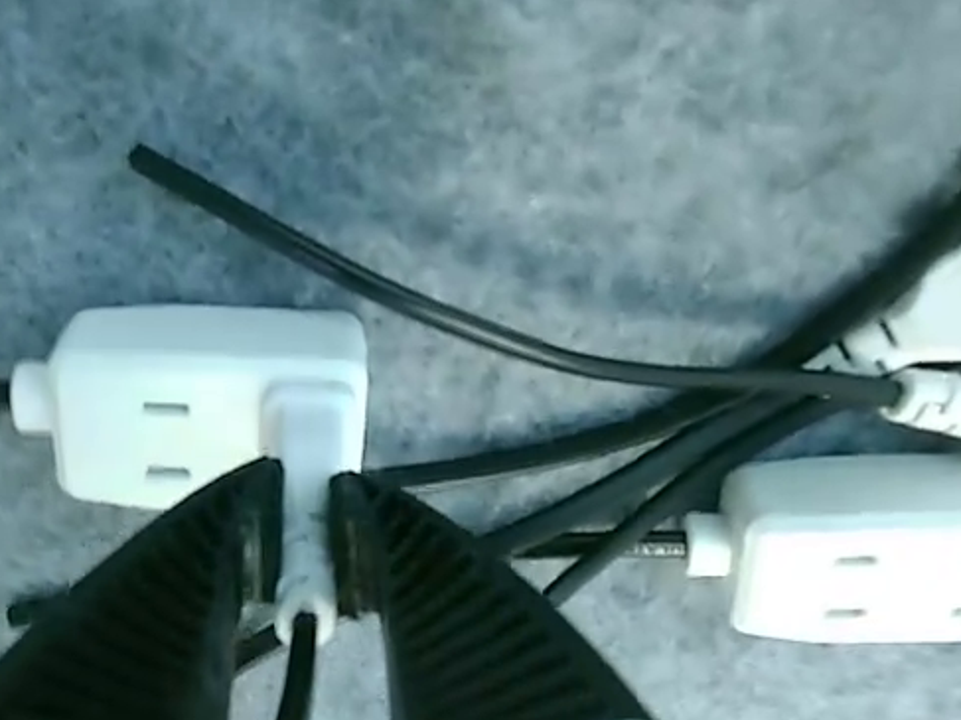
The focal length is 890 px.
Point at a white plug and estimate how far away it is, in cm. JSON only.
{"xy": [859, 549], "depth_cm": 16.7}
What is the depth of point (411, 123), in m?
0.155
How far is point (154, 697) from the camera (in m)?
0.086
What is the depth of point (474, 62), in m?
0.150
